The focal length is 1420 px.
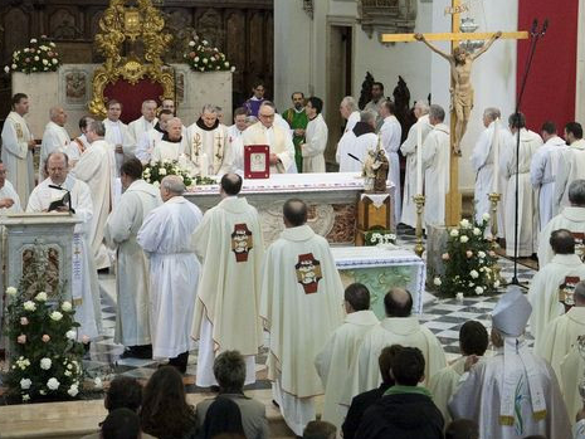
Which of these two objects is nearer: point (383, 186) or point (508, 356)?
point (508, 356)

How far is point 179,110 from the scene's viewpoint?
1855 cm

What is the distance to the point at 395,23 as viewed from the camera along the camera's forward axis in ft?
70.8

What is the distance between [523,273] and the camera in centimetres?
1429

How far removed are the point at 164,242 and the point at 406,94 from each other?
11.2 meters

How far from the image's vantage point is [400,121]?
21203 millimetres

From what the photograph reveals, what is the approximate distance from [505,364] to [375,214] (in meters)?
6.07

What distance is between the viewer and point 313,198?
13.3m

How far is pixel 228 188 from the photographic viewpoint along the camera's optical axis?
9747mm

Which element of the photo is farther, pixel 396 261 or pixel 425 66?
pixel 425 66

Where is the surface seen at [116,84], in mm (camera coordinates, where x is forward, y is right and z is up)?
(18023, -2225, 1701)

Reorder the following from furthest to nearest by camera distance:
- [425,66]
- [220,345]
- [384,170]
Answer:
1. [425,66]
2. [384,170]
3. [220,345]

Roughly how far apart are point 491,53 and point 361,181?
3.97m

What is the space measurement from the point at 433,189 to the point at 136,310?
6.57 m

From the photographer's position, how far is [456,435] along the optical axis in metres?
6.16

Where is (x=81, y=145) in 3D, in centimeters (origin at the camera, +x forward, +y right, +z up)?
(1464, -217, 76)

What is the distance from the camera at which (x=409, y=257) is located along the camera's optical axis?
10600 mm

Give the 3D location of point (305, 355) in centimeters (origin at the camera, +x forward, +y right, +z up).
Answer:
(912, 8, -87)

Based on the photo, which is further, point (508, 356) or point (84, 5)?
point (84, 5)

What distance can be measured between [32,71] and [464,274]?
7.14 meters

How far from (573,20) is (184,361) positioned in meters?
7.47

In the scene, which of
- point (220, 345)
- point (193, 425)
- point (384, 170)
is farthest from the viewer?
point (384, 170)

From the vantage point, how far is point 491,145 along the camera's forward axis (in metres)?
15.2
